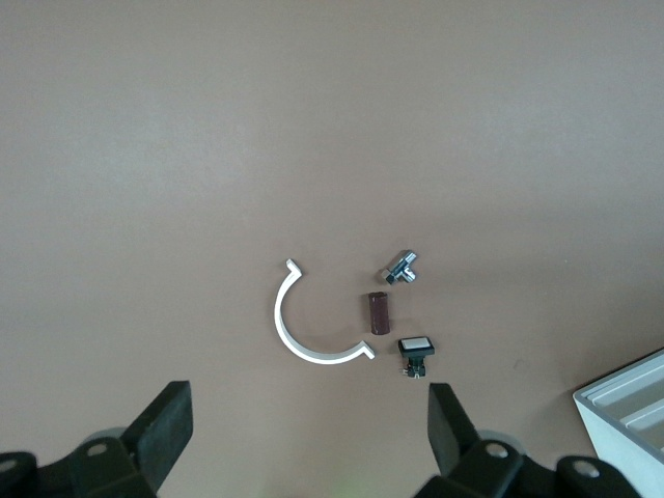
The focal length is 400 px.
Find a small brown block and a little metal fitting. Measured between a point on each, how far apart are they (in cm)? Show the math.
Small brown block: at (379, 312), depth ≈ 61.0 cm
Little metal fitting: at (402, 269), depth ≈ 60.5 cm
Difference in the image plane ≈ 7.4 cm
Depth difference = 61.0 − 60.5 = 0.5 cm
Straight-line distance = √(difference in the image plane² + depth difference²) = √(7.4² + 0.5²) = 7.4 cm
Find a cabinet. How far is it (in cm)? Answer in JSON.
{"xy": [633, 405], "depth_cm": 64.8}
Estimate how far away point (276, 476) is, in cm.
67.5
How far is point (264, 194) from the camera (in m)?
0.592
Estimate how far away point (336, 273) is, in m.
0.619
